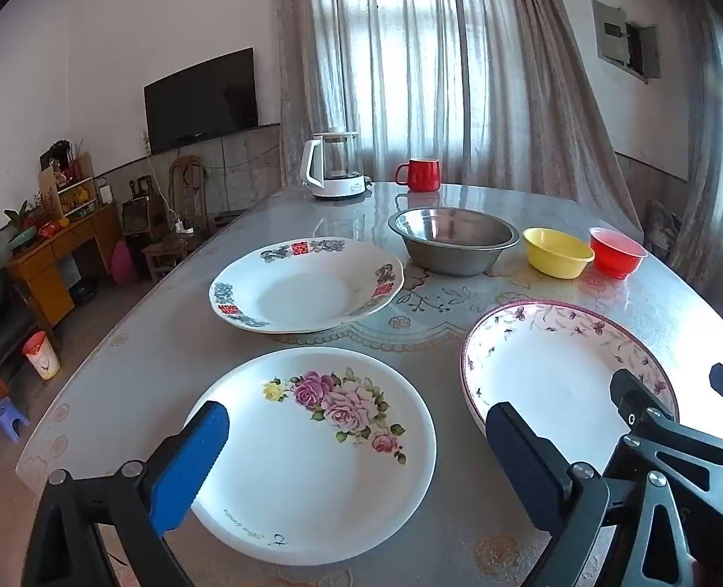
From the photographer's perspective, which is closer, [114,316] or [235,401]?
[235,401]

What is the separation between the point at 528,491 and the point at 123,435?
268 mm

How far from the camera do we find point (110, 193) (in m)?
2.02

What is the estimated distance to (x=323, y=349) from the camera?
8.69 inches

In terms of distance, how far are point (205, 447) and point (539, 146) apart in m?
2.01

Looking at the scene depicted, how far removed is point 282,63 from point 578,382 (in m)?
2.10

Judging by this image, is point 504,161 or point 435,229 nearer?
point 435,229

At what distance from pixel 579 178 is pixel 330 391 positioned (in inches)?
77.17

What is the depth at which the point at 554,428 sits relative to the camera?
0.561 ft

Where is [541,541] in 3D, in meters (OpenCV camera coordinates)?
(0.103, 0.136, 0.108)

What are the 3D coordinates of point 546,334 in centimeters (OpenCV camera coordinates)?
(17.7, 3.7, 25.6)

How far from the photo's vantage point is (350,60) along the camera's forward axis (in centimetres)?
147.8

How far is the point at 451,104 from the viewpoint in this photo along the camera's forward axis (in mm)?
1569

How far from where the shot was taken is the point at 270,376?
0.697ft

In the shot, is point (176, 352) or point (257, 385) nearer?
point (257, 385)

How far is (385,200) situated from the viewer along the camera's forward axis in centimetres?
69.7

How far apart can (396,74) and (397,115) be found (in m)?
0.27

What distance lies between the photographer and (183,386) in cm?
22.4

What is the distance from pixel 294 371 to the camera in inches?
8.57

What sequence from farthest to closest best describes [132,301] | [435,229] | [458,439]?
[132,301]
[435,229]
[458,439]

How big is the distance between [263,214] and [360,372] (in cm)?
55.2

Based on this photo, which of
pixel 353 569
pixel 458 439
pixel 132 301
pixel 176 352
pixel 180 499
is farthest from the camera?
pixel 132 301

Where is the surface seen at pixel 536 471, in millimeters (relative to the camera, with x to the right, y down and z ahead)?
(47, 46, 62)
